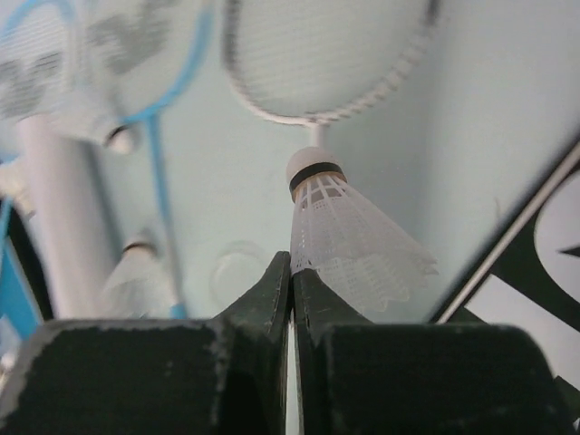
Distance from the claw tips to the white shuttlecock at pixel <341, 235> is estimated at 1 inch.
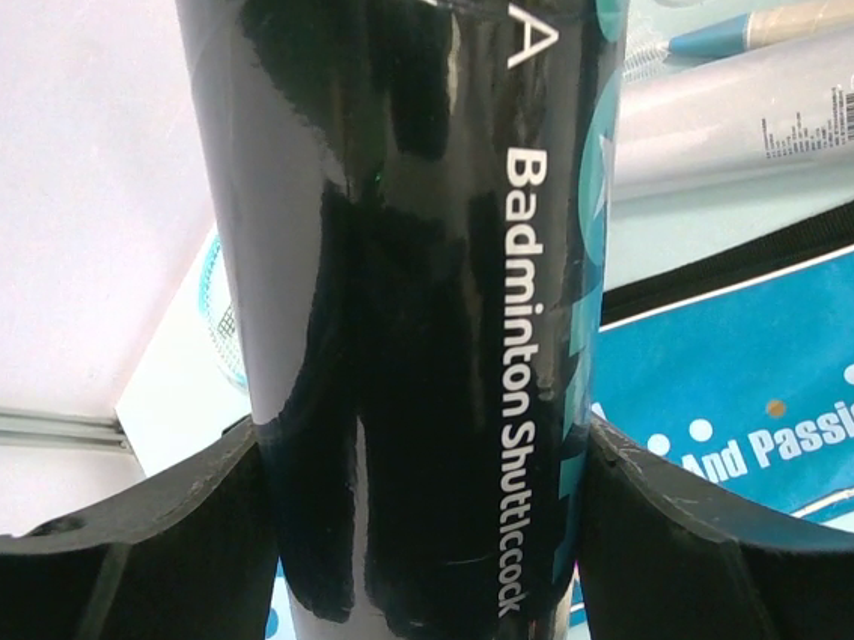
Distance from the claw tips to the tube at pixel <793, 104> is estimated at 10 inches.
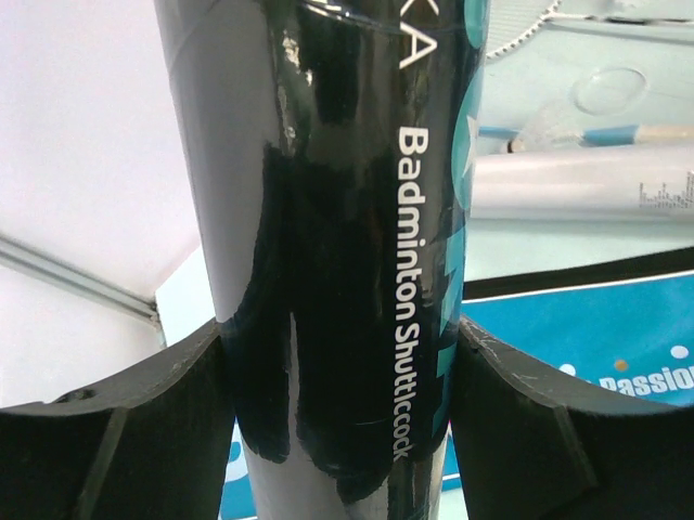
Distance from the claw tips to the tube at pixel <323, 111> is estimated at 4 inches.
